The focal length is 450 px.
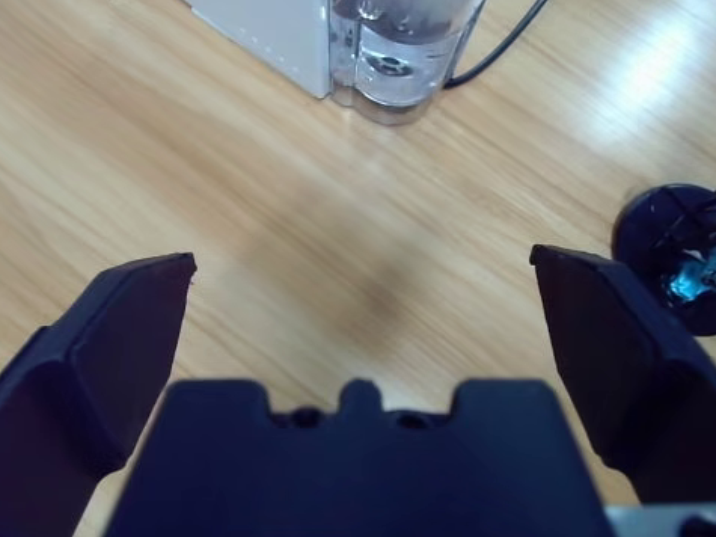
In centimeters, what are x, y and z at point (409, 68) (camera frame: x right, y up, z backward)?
(3.1, 12.1, -27.4)

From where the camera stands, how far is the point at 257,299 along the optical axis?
29.9 cm

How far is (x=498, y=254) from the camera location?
0.316 m

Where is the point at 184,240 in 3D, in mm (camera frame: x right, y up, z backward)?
(-118, 19, -306)

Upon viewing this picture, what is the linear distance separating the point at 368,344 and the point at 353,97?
0.570ft

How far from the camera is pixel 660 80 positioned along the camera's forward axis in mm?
356

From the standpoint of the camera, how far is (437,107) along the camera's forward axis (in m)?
0.341

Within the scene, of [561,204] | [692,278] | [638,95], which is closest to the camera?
[692,278]

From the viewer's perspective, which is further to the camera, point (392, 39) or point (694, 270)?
point (694, 270)

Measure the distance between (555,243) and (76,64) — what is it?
14.71 inches

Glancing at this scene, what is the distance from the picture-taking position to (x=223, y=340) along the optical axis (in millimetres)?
292

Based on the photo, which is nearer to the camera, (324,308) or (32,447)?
(32,447)

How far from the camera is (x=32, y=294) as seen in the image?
29.2cm

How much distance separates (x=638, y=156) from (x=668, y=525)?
36.2cm

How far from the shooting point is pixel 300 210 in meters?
0.316

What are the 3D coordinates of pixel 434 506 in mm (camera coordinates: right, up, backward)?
(8, -25, -46)

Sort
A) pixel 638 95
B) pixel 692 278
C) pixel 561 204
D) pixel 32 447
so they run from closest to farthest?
pixel 32 447
pixel 692 278
pixel 561 204
pixel 638 95

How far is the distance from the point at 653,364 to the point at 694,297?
292mm

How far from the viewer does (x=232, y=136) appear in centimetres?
32.6

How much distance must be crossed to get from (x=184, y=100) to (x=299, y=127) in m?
0.086

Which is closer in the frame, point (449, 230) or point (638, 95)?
point (449, 230)

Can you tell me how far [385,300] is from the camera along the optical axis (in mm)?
304

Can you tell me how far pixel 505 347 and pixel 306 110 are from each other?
221mm
